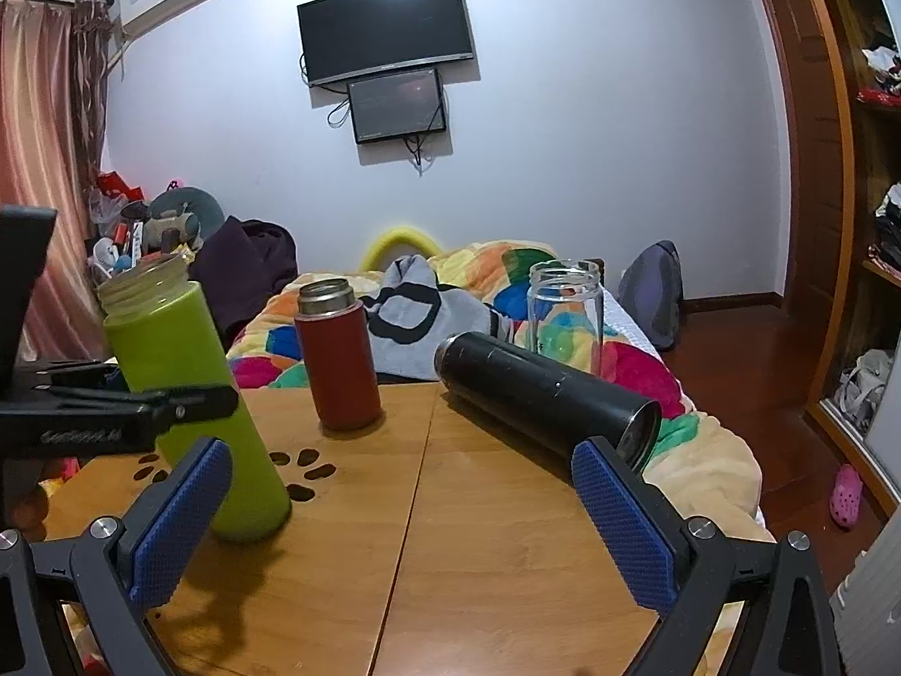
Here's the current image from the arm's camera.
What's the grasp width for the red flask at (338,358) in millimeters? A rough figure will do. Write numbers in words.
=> fifty-nine millimetres
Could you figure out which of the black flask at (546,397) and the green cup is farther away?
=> the black flask
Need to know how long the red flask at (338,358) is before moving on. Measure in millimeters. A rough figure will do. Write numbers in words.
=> one hundred thirty-seven millimetres
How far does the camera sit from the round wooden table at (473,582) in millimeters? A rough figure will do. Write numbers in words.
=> one hundred eighty-nine millimetres
